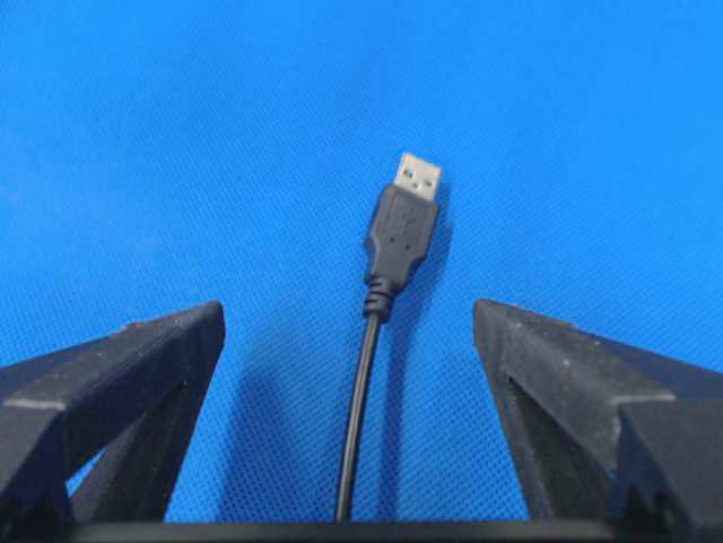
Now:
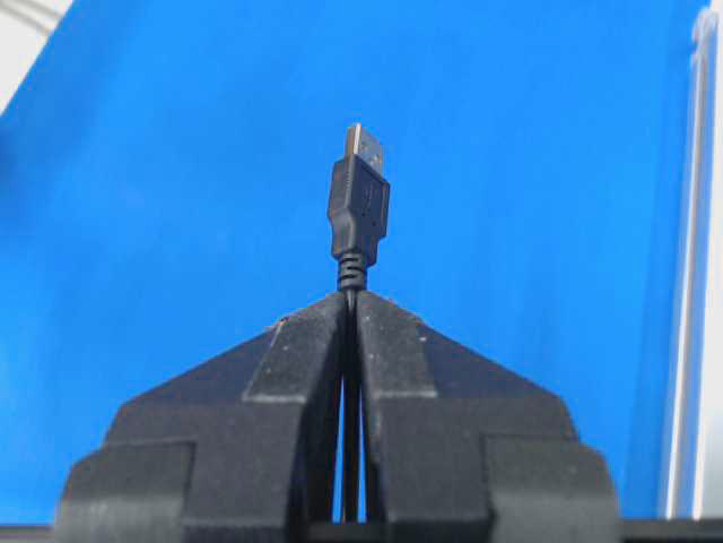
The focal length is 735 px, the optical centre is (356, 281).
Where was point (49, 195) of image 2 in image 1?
out of view
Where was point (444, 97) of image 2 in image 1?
[435, 30]
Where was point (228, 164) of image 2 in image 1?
[145, 134]
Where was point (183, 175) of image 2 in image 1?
[83, 152]
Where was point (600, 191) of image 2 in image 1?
[659, 141]
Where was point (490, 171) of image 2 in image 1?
[505, 123]
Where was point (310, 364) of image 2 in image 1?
on the gripper
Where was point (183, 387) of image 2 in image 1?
on the gripper
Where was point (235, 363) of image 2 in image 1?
on the gripper
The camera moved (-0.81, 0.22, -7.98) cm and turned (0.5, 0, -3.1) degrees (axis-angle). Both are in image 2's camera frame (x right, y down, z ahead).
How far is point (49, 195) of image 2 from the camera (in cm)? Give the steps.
Match in image 1: out of view, so can't triangulate
Depth ≈ 28.9 cm
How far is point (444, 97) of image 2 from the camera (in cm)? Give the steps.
Match in image 1: (435, 30)
Lens distortion: small
Without the rotation = (435, 30) rotated by (-0.5, 0, 3.1) degrees = (448, 42)
Disparity in y = 42 - 97 = -55 px
Pixels from centre = 42 - 281 = -239 px
Depth = (focal length × move down - pixels from centre × move ahead) / disparity = (735 × 0.22 - (-239) × (-7.98)) / (-55) = (161.7 - 1907.22) / (-55) = -1745.52 / (-55) = 31.7 cm
